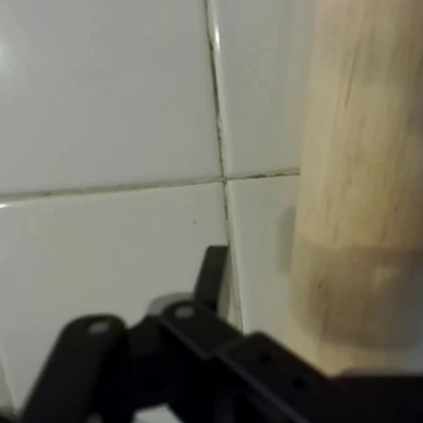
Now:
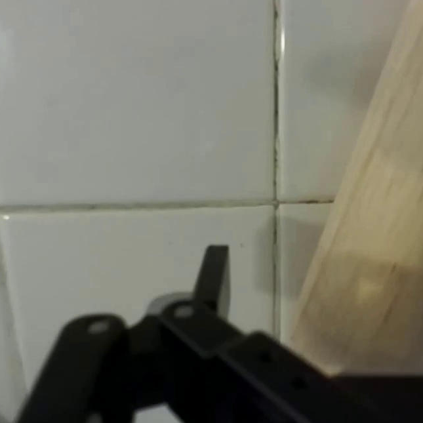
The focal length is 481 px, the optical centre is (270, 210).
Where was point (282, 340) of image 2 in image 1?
[244, 313]
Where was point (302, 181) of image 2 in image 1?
[248, 157]
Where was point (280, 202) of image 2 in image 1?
[228, 179]
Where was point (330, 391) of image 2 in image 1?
on the gripper
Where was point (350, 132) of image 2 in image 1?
[290, 106]
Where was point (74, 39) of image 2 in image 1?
[14, 34]
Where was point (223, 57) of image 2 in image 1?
[159, 40]
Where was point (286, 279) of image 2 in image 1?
[241, 253]
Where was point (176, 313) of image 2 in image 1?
on the gripper
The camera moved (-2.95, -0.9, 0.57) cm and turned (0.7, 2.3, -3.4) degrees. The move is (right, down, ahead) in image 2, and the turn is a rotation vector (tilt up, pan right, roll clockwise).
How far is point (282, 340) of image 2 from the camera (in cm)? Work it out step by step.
Same point in image 1: (244, 313)
Lens distortion: small
Without the rotation = (244, 313) rotated by (-0.7, -2.3, 3.4) degrees = (218, 317)
Disparity in x = 218 - 282 = -64 px
Pixels from centre = 218 - 270 = -52 px
Depth = (focal length × move right - pixels from centre × move ahead) / disparity = (481 × (-2.95) - (-52) × 0.57) / (-64) = (-1418.95 - (-29.64)) / (-64) = -1389.31 / (-64) = 21.7 cm
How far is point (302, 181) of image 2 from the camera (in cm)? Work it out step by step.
Same point in image 1: (248, 157)
Lens distortion: small
Without the rotation = (248, 157) rotated by (-0.7, -2.3, 3.4) degrees = (232, 161)
Disparity in x = 232 - 302 = -70 px
Pixels from centre = 232 - 270 = -38 px
Depth = (focal length × move right - pixels from centre × move ahead) / disparity = (481 × (-2.95) - (-38) × 0.57) / (-70) = (-1418.95 - (-21.66)) / (-70) = -1397.29 / (-70) = 20.0 cm
